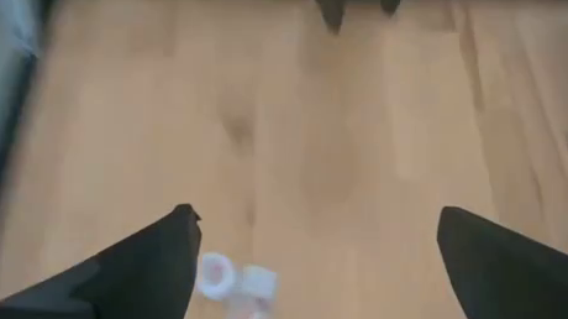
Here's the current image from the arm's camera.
**In 3D, how far are the fingertips from the white roll, in centimeters?**
21.0 cm

